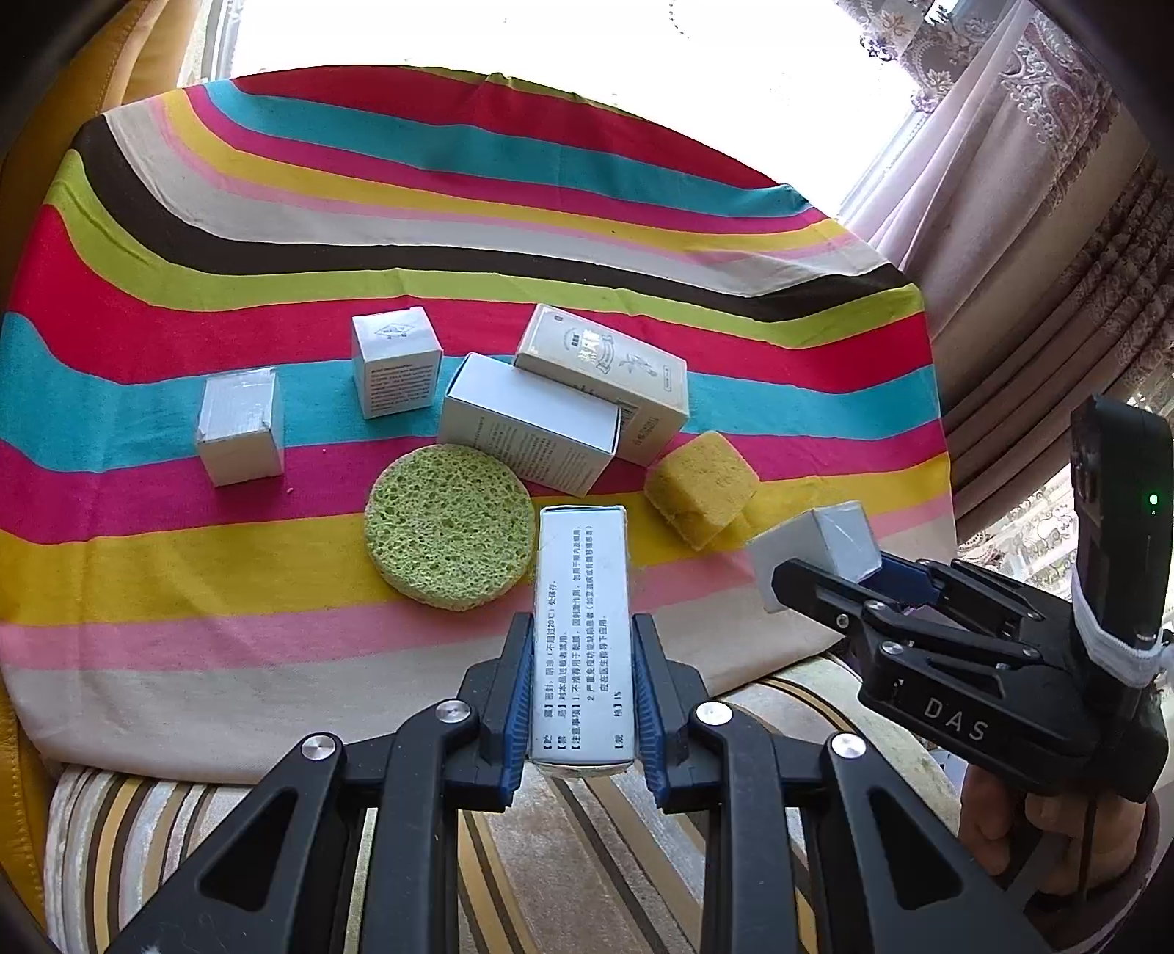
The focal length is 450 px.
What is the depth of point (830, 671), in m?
0.222
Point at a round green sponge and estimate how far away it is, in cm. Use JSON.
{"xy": [450, 514], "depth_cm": 19.4}
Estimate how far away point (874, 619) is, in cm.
11.5
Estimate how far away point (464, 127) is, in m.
0.365
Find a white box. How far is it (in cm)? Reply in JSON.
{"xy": [556, 435], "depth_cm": 20.3}
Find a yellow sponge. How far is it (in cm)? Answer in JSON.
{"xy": [703, 485], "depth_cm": 23.2}
